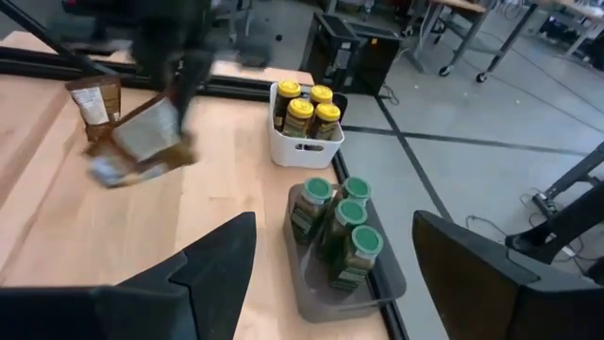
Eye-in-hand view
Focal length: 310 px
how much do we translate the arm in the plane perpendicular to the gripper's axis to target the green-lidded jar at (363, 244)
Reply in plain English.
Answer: For the TCP to aim directly at the green-lidded jar at (363, 244), the required in-plane correction is 68 mm right and 173 mm down.
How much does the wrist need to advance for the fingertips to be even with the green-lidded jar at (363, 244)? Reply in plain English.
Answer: The green-lidded jar at (363, 244) lies ahead of the gripper tips, along the gripper axis, by 245 mm.
